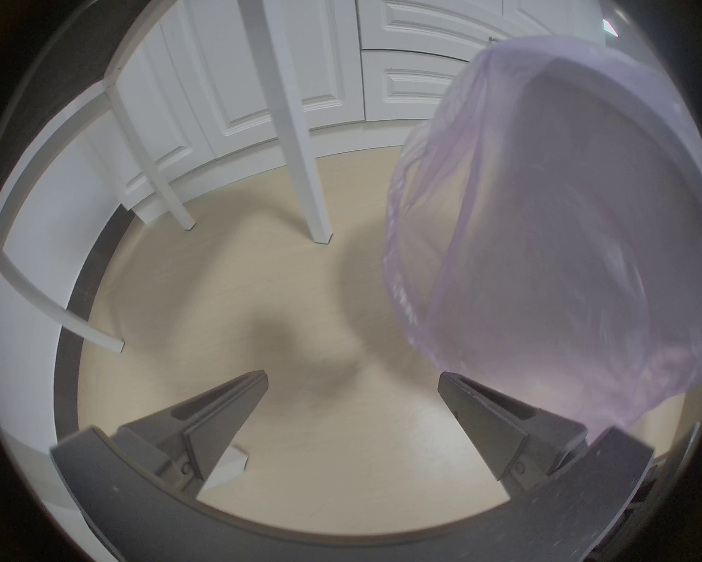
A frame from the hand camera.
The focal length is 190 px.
**Question:** Depth estimate for point (230, 259), please.
**Answer:** 30.1 centimeters

**Question:** I want to know how far point (237, 279) is from the camera.
**Answer:** 27.7 centimeters

**Question:** How far does point (198, 328) lie from the point of view of this shot?
**Answer:** 24.0 centimeters

**Question:** Does point (352, 420) or point (433, 349) sit farther from the camera?
**Answer:** point (433, 349)

**Question:** how far away is point (317, 338) from the camera in this shot
**Answer:** 22.1 centimeters

